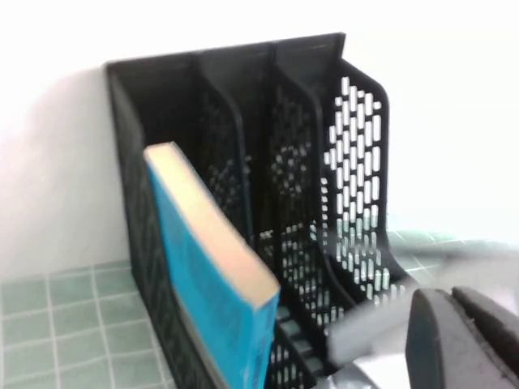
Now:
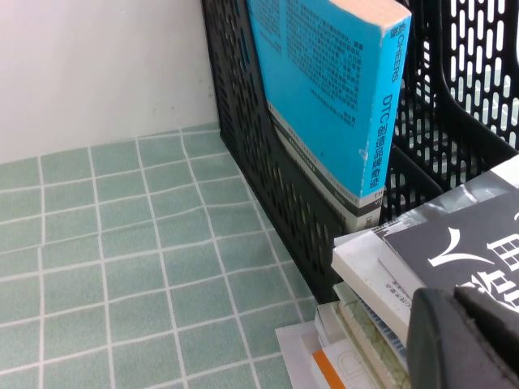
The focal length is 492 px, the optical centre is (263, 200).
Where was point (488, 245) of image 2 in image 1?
out of view
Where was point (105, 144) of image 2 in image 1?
[15, 280]
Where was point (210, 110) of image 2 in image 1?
[123, 249]
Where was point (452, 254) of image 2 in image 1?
out of view
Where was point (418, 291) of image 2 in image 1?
on the gripper
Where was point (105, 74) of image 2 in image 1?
[22, 223]
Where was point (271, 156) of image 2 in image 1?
[173, 325]
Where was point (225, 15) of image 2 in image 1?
[140, 203]
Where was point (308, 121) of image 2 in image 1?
[203, 325]
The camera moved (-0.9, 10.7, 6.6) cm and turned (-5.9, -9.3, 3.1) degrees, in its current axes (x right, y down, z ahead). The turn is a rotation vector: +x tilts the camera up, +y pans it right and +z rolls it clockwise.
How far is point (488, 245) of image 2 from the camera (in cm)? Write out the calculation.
In image 1: out of view, so can't triangulate
Depth ≈ 26.8 cm
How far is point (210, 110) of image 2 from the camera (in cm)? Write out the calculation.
In image 1: (123, 249)
Lens distortion: small
With the camera's turn undone = (123, 249) rotated by (5.9, 9.3, -3.1) degrees = (208, 202)
Shift in y = 202 - 110 = 92 px
Pixels from centre = 202 - 200 = 2 px
Depth = (focal length × move down - pixels from centre × move ahead) / shift = (492 × 10.7 - 2 × 6.6) / 92 = (5264.4 - 13.2) / 92 = 5251.2 / 92 = 57.1 cm
